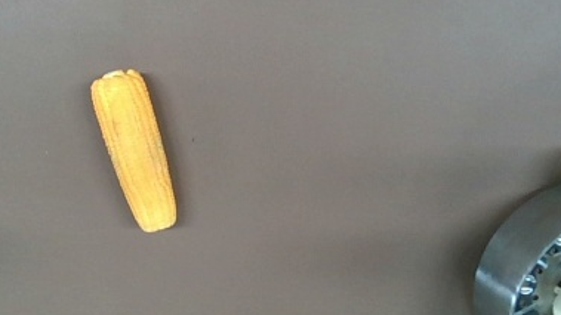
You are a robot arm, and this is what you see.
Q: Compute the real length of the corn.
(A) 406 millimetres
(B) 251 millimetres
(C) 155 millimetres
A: C
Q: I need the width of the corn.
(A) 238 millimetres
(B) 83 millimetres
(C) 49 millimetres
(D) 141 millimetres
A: C
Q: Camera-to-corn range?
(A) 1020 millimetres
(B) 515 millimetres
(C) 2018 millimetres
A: B
